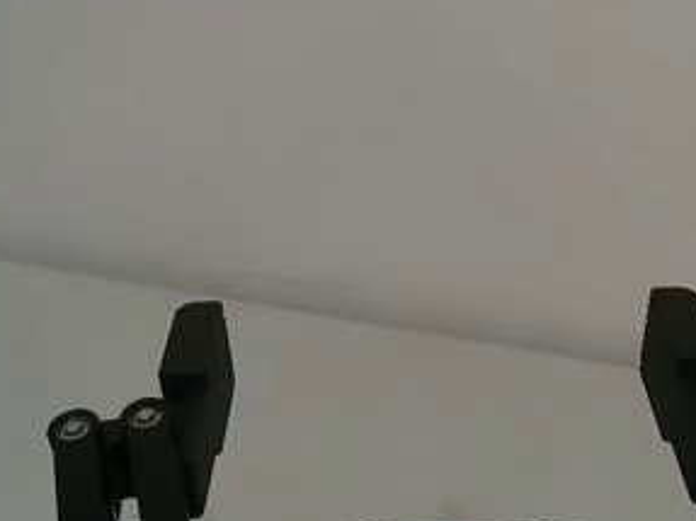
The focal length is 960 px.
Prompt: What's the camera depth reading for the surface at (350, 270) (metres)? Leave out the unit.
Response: 0.502

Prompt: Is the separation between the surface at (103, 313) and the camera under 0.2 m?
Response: no

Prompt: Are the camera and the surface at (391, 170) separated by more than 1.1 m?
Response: no

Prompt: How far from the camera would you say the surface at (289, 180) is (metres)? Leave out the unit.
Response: 0.484

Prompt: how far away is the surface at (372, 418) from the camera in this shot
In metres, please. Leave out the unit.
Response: 0.412

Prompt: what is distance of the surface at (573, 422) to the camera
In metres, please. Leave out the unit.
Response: 0.405

